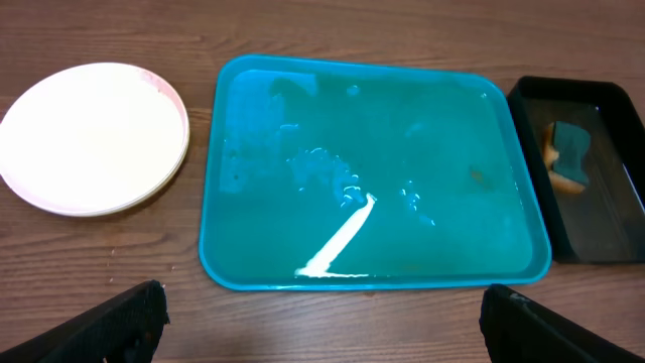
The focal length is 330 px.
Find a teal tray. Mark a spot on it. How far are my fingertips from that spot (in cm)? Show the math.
Where the fingertips would meet: at (321, 298), depth ≈ 9.5 cm
Teal tray: at (370, 195), depth ≈ 39.9 cm
Forward = object depth - fingertip depth = 39.9 - 9.5 = 30.4 cm
Right of the fingertips ≈ 5.7 cm
Down from the fingertips ≈ -1.8 cm
Total distance = √(forward² + right² + down²) = √(30.4² + 5.7² + (-1.8)²) = 31.0 cm
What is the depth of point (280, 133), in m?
0.411
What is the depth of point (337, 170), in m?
0.404
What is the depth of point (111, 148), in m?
0.367
